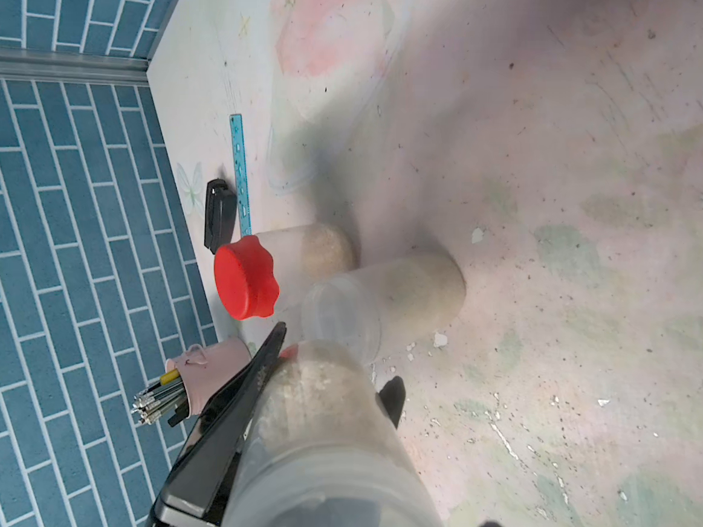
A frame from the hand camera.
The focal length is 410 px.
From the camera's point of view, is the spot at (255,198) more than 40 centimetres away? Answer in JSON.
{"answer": true}
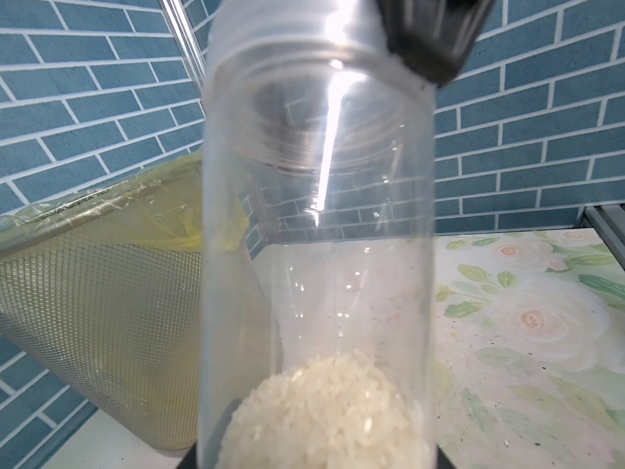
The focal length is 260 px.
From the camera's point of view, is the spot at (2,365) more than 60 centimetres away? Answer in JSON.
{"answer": false}
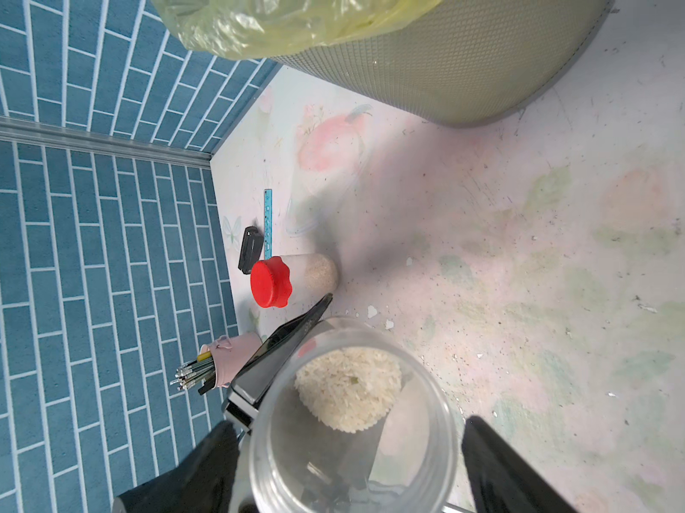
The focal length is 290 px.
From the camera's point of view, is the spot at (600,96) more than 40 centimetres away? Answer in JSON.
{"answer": false}
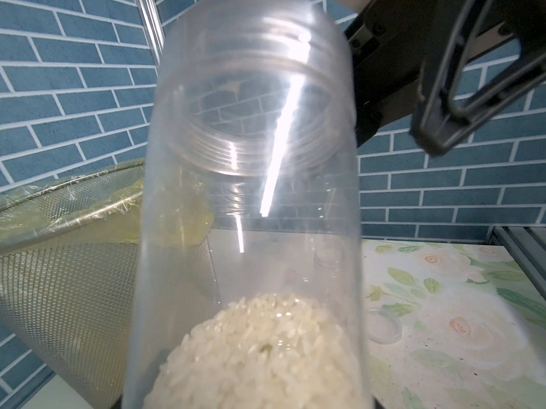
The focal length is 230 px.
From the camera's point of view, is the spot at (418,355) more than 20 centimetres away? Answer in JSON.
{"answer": true}
